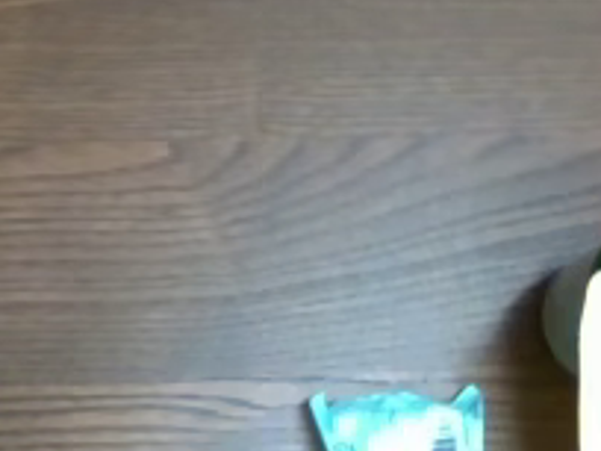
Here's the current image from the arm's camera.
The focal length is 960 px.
shallower of the spot at 584,366 and the spot at 313,30 = The spot at 584,366.
the spot at 157,54 depth from viewpoint = 19.9 inches.
estimated depth of the spot at 363,98 = 20.2 inches.
